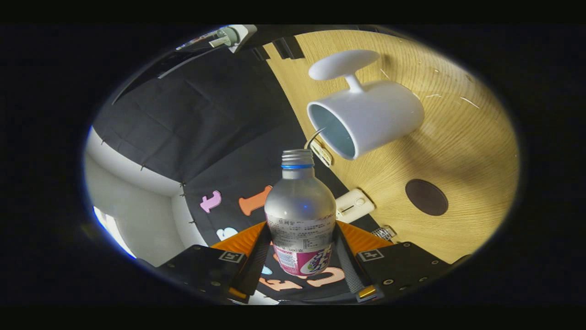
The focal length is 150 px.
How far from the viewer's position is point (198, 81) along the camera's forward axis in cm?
42.0

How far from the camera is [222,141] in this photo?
0.833m

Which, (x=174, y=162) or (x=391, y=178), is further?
(x=174, y=162)

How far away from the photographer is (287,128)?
3.258 feet

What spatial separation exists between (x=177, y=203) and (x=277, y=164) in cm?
176.5

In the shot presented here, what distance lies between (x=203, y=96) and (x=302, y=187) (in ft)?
2.294

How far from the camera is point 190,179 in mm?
1027

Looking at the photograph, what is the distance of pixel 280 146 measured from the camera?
3.189 feet

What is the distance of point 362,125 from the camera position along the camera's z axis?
91mm

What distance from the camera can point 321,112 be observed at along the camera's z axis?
13.0cm

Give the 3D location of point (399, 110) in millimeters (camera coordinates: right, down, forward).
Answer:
(82, -56, 88)

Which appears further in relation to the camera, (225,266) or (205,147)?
(205,147)

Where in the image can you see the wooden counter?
[458,151]

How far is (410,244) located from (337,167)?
0.512m

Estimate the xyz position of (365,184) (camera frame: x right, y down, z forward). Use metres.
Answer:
(0.202, 0.046, 0.407)

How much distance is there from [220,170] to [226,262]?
110.1 cm

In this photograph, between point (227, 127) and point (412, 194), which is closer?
point (412, 194)

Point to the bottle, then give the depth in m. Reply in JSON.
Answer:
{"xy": [300, 206], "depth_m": 0.104}

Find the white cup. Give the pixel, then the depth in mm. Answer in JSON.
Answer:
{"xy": [366, 121], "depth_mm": 90}

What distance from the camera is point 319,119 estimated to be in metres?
0.139
